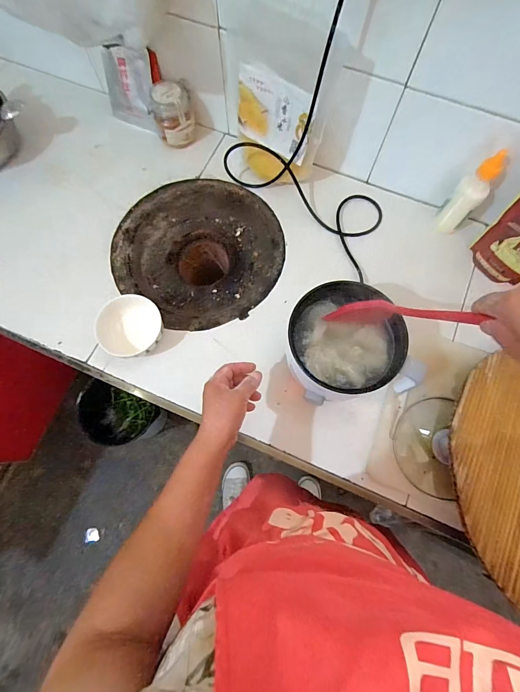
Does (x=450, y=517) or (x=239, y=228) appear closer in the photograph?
(x=450, y=517)

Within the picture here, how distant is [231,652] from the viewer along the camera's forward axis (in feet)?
0.614

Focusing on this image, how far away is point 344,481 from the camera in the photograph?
564 millimetres

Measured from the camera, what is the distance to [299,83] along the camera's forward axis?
0.562m

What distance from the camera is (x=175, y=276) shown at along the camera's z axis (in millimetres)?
748

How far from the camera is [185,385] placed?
617 mm

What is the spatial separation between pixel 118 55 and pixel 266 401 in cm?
73.8

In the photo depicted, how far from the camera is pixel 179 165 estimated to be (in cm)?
87.0

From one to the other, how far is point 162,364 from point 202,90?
22.48 inches

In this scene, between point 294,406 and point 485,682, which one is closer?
point 485,682

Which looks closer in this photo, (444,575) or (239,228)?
(239,228)

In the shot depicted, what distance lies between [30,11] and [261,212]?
0.451 m

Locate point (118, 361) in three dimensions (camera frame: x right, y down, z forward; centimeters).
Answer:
(-25.6, 2.9, 61.8)

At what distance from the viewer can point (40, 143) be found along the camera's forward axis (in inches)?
31.23

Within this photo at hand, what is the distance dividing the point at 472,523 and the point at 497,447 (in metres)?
0.120

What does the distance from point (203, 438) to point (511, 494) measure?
17.74 inches

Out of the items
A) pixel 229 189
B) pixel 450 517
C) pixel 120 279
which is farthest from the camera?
pixel 229 189

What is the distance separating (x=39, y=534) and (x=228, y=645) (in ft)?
4.709

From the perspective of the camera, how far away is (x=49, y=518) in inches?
50.15

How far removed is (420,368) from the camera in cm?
50.0

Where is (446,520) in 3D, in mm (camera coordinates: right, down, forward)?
(295, 277, 540)

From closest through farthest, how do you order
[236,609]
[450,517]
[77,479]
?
[236,609] → [450,517] → [77,479]

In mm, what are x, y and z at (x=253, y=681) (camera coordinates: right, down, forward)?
(-3, 171, 174)
